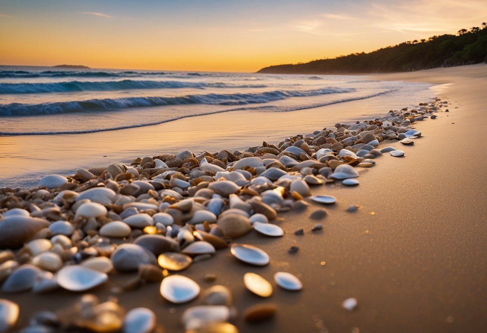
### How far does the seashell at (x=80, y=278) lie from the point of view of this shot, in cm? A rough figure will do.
approx. 47cm

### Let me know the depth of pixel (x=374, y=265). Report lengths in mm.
approx. 524mm

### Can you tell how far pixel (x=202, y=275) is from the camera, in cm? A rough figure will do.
approx. 51cm

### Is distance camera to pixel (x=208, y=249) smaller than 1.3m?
yes

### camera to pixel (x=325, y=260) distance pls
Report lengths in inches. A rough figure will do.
approx. 21in

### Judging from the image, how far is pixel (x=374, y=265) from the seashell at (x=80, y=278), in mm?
approx. 321mm

